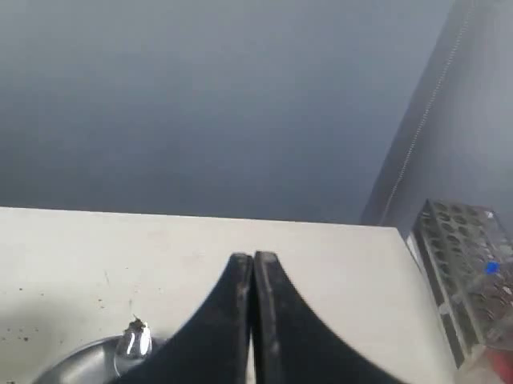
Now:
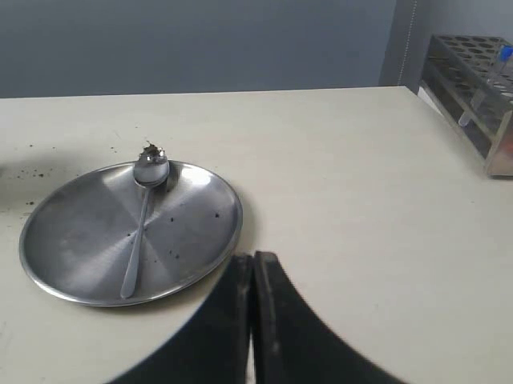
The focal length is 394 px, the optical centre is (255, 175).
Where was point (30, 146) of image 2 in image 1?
[20, 289]
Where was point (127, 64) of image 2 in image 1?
[128, 150]
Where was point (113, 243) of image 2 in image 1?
out of view
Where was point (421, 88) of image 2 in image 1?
[410, 238]
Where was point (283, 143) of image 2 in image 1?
hidden
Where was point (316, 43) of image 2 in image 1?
[316, 146]
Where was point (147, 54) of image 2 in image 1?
[150, 143]
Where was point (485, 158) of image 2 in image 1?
[457, 367]
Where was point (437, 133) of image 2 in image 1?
[417, 309]
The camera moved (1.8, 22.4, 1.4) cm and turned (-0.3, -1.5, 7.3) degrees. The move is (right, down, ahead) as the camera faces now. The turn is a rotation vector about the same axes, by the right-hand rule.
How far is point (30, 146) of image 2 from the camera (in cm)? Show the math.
In image 1: (20, 289)
Lens distortion: small
Without the rotation = (20, 289) rotated by (0.3, 1.5, -7.3) degrees = (50, 313)
Parallax in y = 313 - 146 = 167 px
Pixels from centre = 313 - 175 = 138 px
Depth = (focal length * move down - pixels from centre * move ahead) / parallax = (394 * 22.4 - 138 * 1.4) / 167 = (8825.6 - 193.2) / 167 = 8632.4 / 167 = 51.7 cm
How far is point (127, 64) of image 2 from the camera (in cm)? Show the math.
In image 1: (128, 150)
Lens distortion: small
Without the rotation = (128, 150) rotated by (0.3, 1.5, -7.3) degrees = (137, 164)
Parallax in y = 164 - 64 = 100 px
Pixels from centre = 164 - 175 = -11 px
Depth = (focal length * move down - pixels from centre * move ahead) / parallax = (394 * 22.4 - (-11) * 1.4) / 100 = (8825.6 - (-15.4)) / 100 = 8841 / 100 = 88.4 cm
